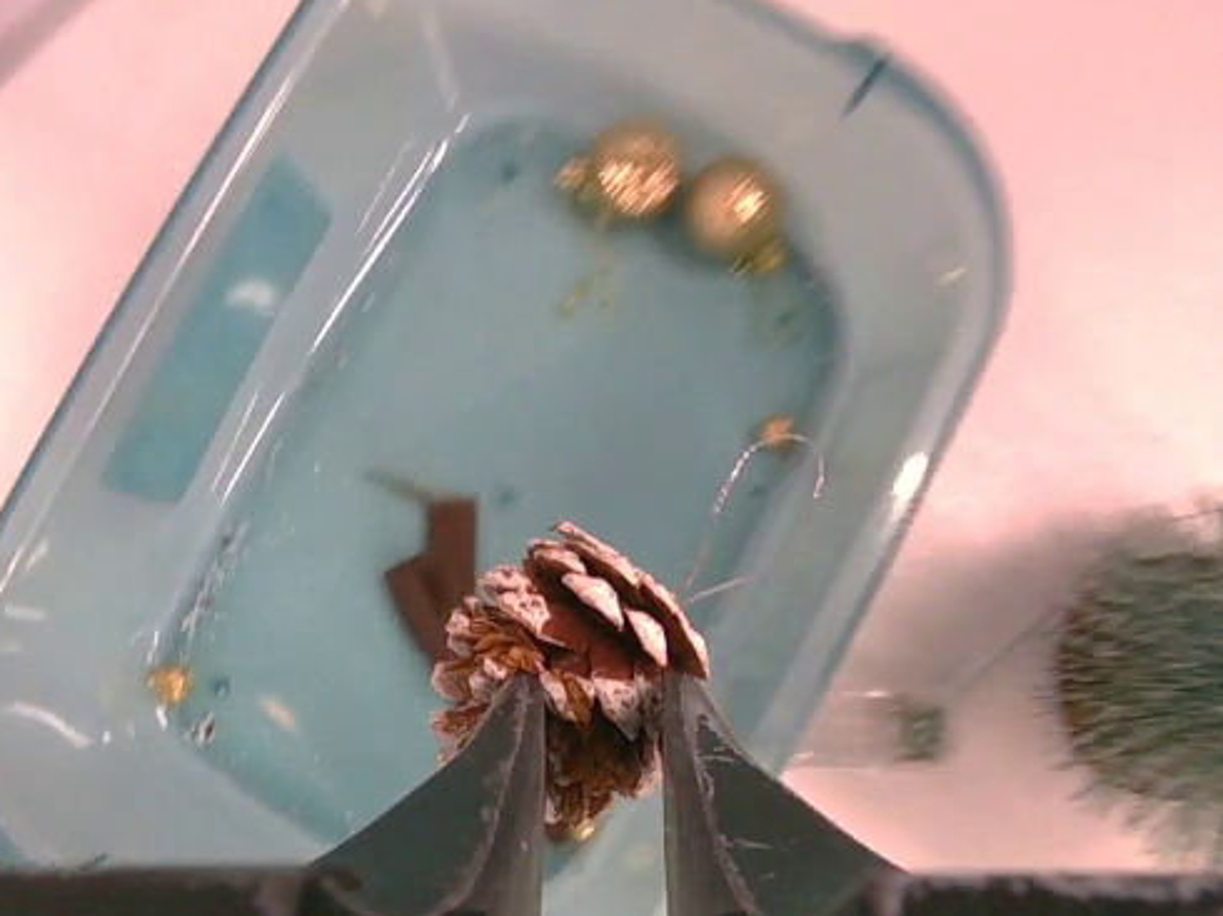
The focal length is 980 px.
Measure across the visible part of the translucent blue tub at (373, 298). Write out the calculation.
Physical span ≈ 25.6 cm
Edges: (123, 298), (840, 656)
Span in pixels = √((840 − 123)² + (656 − 298)²) = 801 px
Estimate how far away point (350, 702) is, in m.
0.381
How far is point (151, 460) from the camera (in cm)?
33.9
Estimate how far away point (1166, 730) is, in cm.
31.3
